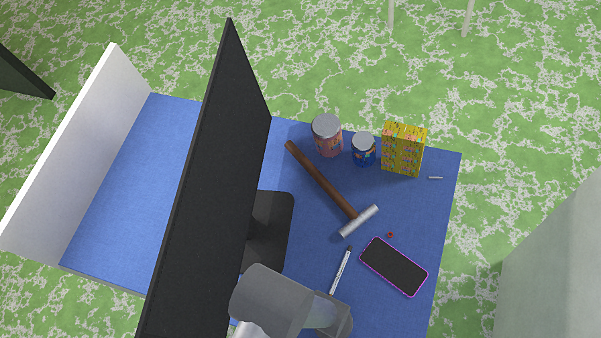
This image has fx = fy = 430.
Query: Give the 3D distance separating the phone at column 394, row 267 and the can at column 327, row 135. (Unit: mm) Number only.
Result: 346
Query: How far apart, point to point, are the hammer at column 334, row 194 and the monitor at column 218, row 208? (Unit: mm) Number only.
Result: 344
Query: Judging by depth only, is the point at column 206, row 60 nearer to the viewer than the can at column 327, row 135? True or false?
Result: False
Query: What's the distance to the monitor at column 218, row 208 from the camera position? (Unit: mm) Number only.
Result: 831
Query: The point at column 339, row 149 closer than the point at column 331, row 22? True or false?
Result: True
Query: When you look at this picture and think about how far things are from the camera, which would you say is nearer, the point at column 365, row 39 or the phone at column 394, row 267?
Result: phone at column 394, row 267
